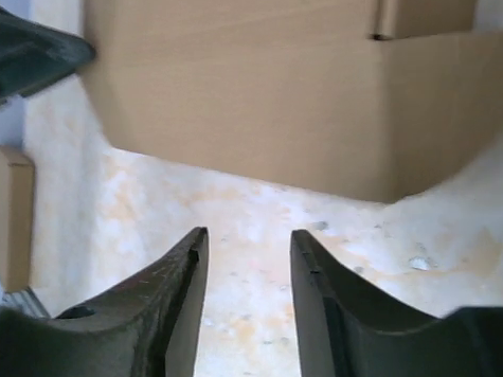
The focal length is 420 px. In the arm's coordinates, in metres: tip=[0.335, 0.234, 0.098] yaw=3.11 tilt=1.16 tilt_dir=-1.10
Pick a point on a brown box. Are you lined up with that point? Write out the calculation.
Brown box: at (239, 66)
Spot straight below the gripper: (367, 235)
Gap right in the image ~ -0.022 m
Gap up in the image ~ 0.074 m
Image right, in the arm's axes = (cos(yaw), sin(yaw)) = (cos(3.11), sin(3.11)) = (-1.000, 0.032)
Image up, in the arm's axes = (-sin(yaw), cos(yaw)) = (-0.032, -1.000)
Move = gap right * image right + gap up * image up = -0.022 * (-1.000, 0.032) + 0.074 * (-0.032, -1.000) = (0.020, -0.075) m
Target = tip + move = (0.335, 0.234) + (0.020, -0.075) = (0.355, 0.159) m
Distance to move = sqrt(0.020**2 + (-0.075)**2) = 0.078 m
Lined up (within 0.02 m)? 0.078 >= 0.02, so no
